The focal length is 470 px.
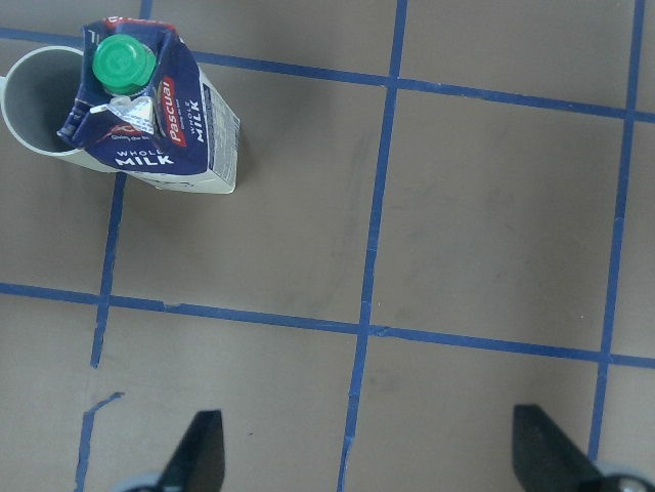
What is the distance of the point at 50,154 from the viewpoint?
354 mm

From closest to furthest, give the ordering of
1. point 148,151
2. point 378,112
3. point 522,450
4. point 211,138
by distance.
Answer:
point 522,450 → point 148,151 → point 211,138 → point 378,112

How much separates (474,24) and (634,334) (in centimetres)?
34.3

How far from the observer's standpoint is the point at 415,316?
457 mm

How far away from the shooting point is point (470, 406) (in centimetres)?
45.8

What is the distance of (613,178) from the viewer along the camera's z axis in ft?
1.527

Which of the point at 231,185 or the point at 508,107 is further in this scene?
the point at 508,107

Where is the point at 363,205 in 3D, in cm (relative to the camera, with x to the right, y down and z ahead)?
(2.9, -3.6, 45.6)

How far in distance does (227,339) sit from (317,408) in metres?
0.108

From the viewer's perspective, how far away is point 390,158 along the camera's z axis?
1.501 ft

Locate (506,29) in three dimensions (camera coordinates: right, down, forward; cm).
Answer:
(16.9, -20.9, 46.3)

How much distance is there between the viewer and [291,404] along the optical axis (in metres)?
0.451

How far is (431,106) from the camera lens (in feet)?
1.507

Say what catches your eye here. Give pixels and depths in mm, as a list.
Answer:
- milk (155, 114): 260 mm

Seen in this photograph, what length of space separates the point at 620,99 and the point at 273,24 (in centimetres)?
34.9

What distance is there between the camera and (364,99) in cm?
45.7

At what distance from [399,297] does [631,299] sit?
0.231m

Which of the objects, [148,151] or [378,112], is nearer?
[148,151]
